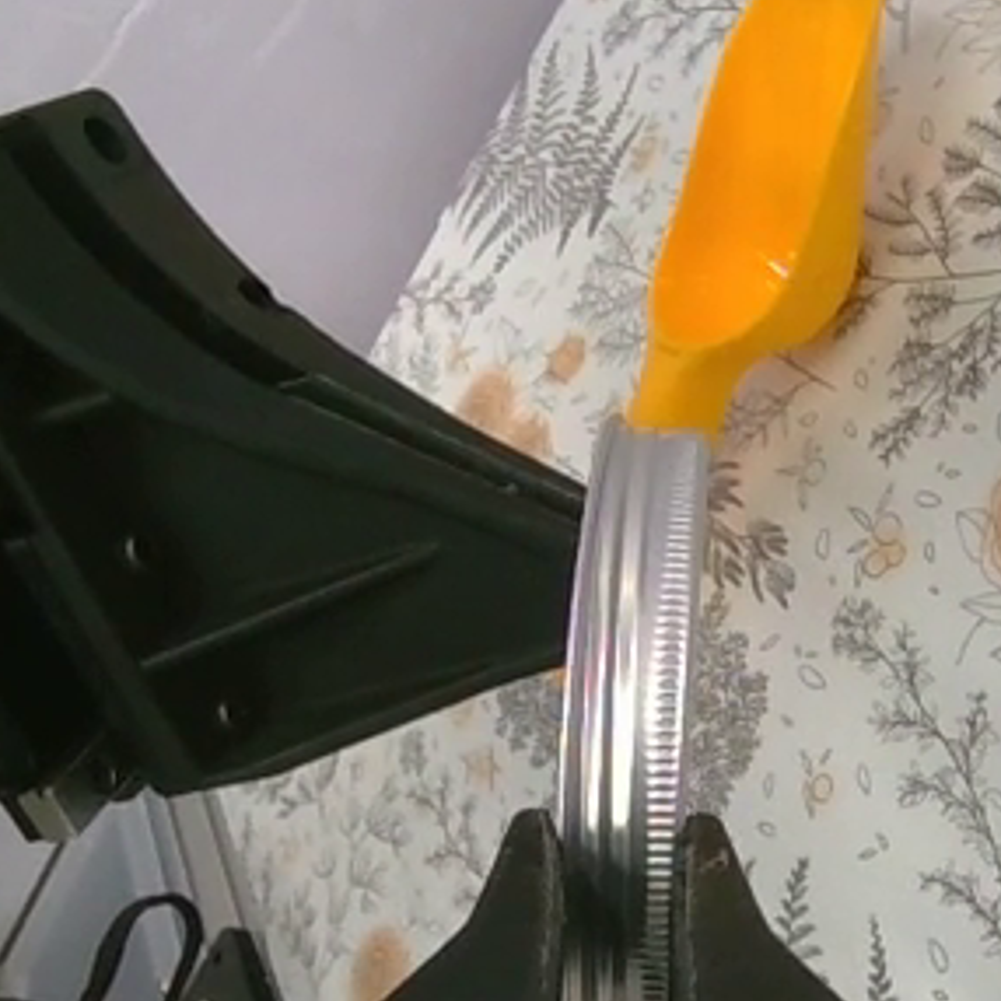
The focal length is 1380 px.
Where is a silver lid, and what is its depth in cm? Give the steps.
Pixel: (621, 810)
Opposite edges: (564, 759), (683, 766)
Size in the image = sqrt((683 - 564)^2 + (766 - 759)^2) = 119 px
True size ≈ 1.2 cm
Depth = focal length * true size / size in the image = 1380 * 1.2 / 119 = 13.9 cm
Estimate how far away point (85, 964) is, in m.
0.728
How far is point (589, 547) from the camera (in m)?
0.142
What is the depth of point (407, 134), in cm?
63.4
